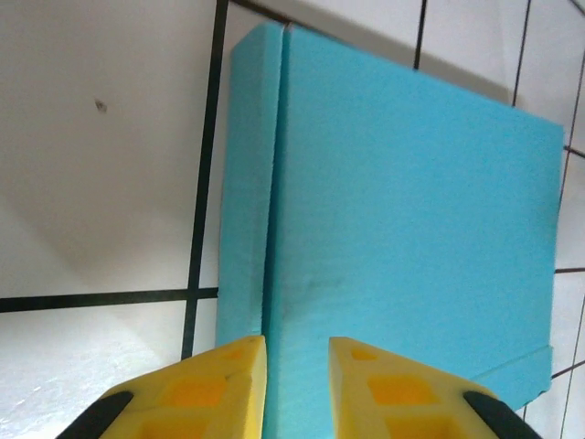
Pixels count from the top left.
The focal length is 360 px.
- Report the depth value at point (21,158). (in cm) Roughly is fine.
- ~9 cm
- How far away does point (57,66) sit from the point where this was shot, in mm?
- ~95 mm
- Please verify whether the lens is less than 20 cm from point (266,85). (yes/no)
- Yes
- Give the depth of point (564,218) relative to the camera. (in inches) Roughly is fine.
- ~12 in
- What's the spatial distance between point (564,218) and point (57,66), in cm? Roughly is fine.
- ~36 cm
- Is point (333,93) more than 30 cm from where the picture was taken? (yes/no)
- No
